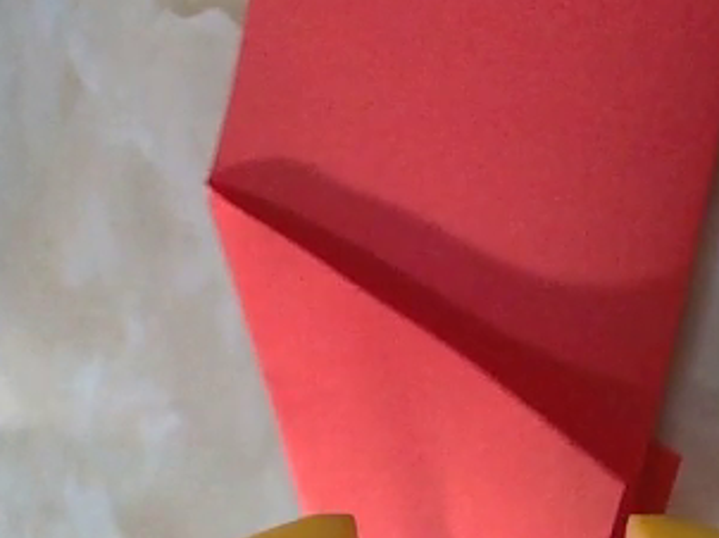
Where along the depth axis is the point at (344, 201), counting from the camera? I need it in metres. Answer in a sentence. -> It's about 0.15 metres away.
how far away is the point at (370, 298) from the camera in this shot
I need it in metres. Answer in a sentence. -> The camera is 0.14 metres from the point at (370, 298).
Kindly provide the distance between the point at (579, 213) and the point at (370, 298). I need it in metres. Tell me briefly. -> About 0.04 metres apart.
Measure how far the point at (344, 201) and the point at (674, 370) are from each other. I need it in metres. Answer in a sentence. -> I get 0.06 metres.
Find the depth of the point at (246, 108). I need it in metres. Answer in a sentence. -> It's about 0.17 metres away.
